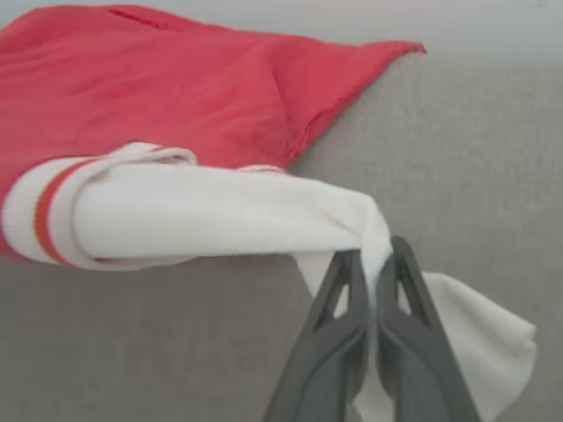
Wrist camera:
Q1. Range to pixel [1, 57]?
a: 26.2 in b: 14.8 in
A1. b

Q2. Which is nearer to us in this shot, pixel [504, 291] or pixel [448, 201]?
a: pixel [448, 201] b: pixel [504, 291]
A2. b

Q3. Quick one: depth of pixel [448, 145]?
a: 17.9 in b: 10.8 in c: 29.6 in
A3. b

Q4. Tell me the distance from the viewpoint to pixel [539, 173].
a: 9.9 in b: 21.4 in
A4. a

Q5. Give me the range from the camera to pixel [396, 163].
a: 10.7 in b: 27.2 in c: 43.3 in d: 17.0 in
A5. a

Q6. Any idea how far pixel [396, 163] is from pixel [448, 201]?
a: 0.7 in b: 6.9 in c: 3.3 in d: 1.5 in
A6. d

